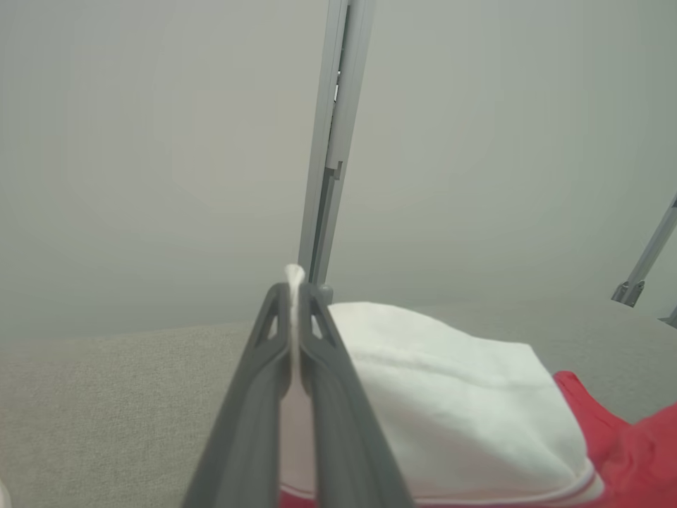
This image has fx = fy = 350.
I need the actual distance from the spot at (331, 376) to the spot at (44, 191), not the on-screen one.
Approximately 60.8 cm

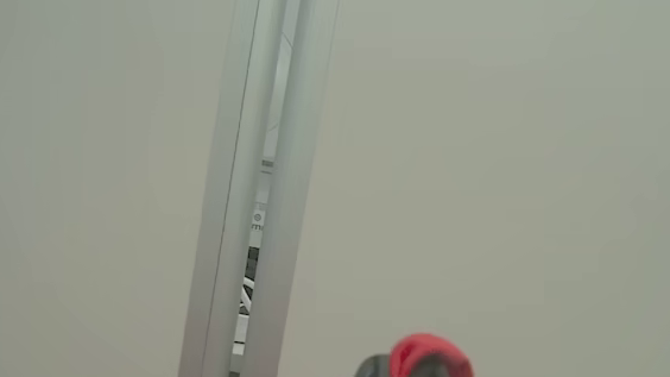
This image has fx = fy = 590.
I need the actual distance from the spot at (368, 24) to the spot at (259, 162), not the on-screen one.
Approximately 12.8 cm

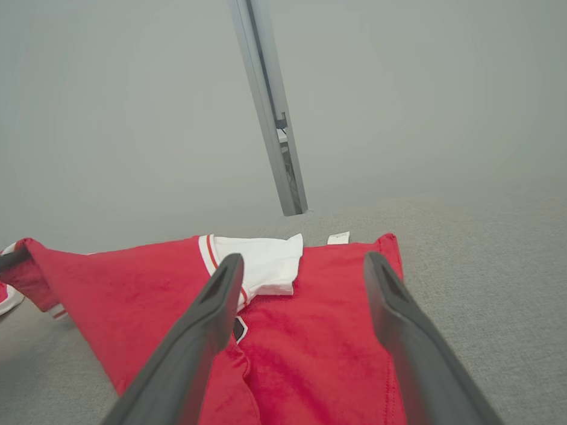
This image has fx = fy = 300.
I need the actual distance from the spot at (229, 144) to the spot at (402, 77), not the on-screen one.
Approximately 42.2 cm

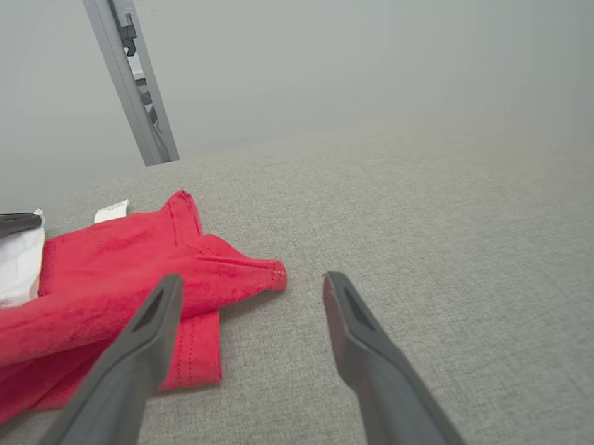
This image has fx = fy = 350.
I need the actual distance from the spot at (353, 234) to the spot at (259, 299), not the on-screen one.
Approximately 8.0 cm

